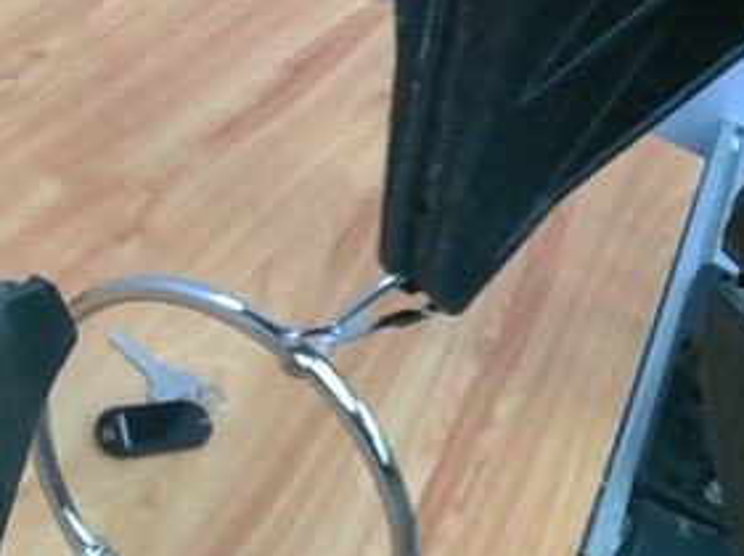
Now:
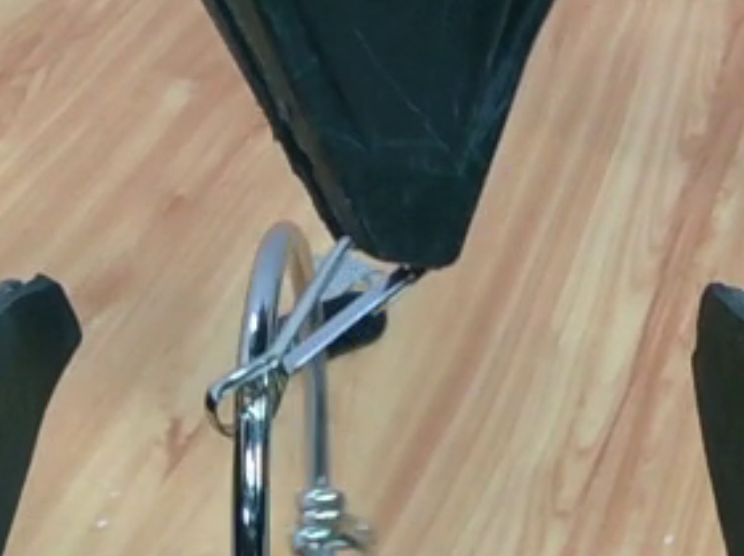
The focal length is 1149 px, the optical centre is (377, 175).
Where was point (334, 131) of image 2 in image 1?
[472, 193]
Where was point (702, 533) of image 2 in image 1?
out of view
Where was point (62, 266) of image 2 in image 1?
out of view
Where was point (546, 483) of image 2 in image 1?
out of view
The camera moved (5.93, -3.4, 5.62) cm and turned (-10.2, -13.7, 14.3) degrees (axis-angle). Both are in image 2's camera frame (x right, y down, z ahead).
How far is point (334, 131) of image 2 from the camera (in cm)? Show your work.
In image 1: (472, 193)
Lens distortion: small
Corrected for the turn = (472, 193) rotated by (10.2, 13.7, -14.3) degrees = (736, -78)
Parallax in x = 736 − 334 = 402 px
Pixels from centre = 736 − 377 = 359 px
Depth = (focal length × move right − pixels from centre × move ahead) ÷ parallax = (1149 × 5.93 − 359 × 5.62) ÷ 402 = (6813.57 − 2017.58) ÷ 402 = 4795.99 ÷ 402 = 11.9 cm
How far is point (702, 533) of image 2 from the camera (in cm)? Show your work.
In image 1: out of view, so can't triangulate
Depth ≈ 36.7 cm
